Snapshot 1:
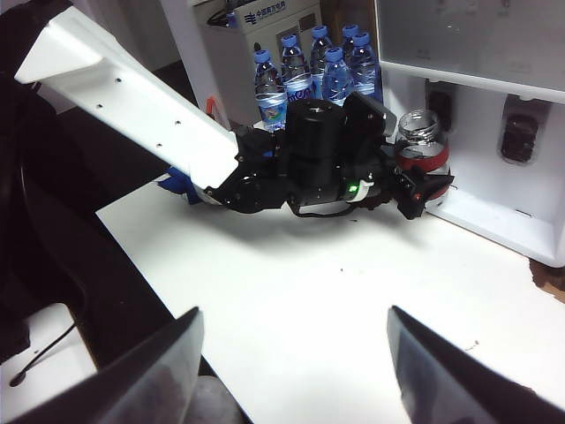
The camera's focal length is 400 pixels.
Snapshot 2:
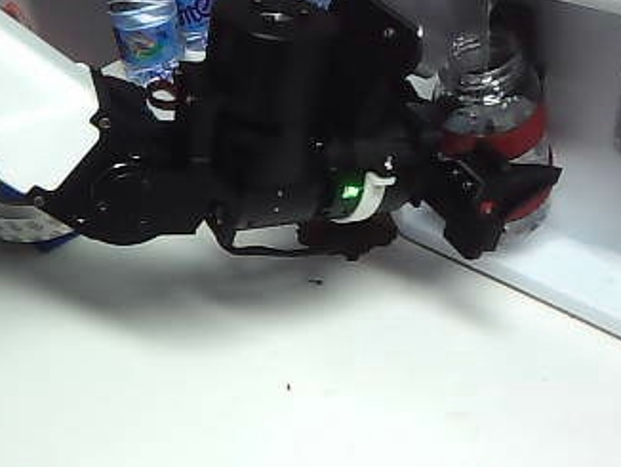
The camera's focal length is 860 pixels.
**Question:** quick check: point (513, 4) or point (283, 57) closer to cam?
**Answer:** Point (283, 57)

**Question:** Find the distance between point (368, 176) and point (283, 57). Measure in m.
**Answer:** 0.098 m

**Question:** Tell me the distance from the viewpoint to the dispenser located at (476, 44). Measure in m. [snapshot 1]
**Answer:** 0.385 m

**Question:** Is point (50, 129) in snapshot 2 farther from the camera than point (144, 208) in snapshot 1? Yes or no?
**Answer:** No

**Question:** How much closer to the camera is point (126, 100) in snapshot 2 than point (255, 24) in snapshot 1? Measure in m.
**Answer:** 1.291 m

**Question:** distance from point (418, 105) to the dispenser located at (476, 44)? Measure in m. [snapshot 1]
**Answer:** 0.126 m

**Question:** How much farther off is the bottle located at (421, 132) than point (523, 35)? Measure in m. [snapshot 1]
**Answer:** 0.120 m

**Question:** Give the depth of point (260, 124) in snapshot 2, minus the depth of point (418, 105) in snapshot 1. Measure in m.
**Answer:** -0.085 m

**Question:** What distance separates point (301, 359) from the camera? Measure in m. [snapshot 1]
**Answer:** 0.454 m

